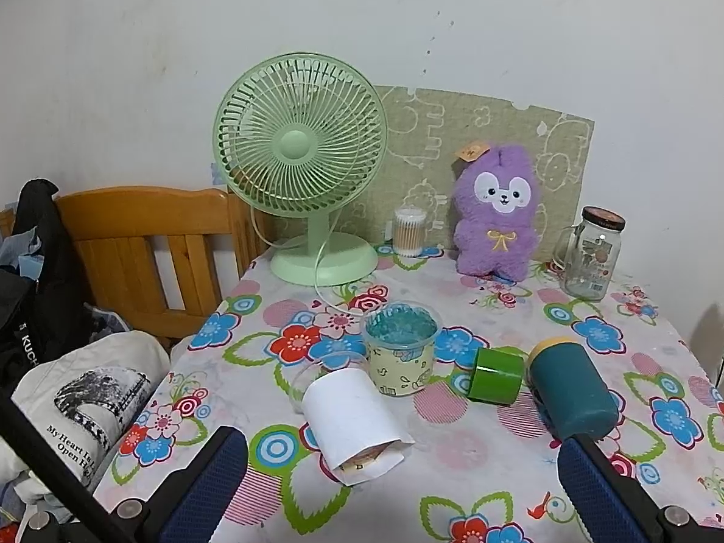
**Question:** What's the minimum gripper opening that fits around the yellow patterned cup seen at (x=401, y=349)?
(1) 6.2 centimeters
(2) 3.0 centimeters
**Answer:** 1

**Question:** What's the minimum gripper opening that fits around the small green cup seen at (x=497, y=374)?
(1) 5.3 centimeters
(2) 11.2 centimeters
**Answer:** 1

**Question:** What's the minimum gripper opening that fits around the white paper cup seen at (x=350, y=422)?
(1) 6.2 centimeters
(2) 3.6 centimeters
(3) 2.1 centimeters
**Answer:** 1

**Question:** What is the real-world size of the yellow patterned cup seen at (x=401, y=349) at its longest?
(1) 4.6 centimeters
(2) 9.6 centimeters
(3) 2.2 centimeters
**Answer:** 2

**Question:** Now determine: the teal cup seen at (x=572, y=389) or the green desk fan seen at (x=302, y=167), which is farther from the camera?
(1) the green desk fan
(2) the teal cup
**Answer:** 1

**Question:** Which would the camera see as farther away: the yellow patterned cup seen at (x=401, y=349) or the wooden chair seen at (x=147, y=252)?
(1) the yellow patterned cup
(2) the wooden chair
**Answer:** 2

**Question:** Looking at this photo, what's the depth of the purple plush toy seen at (x=497, y=209)?
(1) 247.8 centimeters
(2) 116.3 centimeters
(3) 54.6 centimeters
(4) 527.8 centimeters
**Answer:** 3

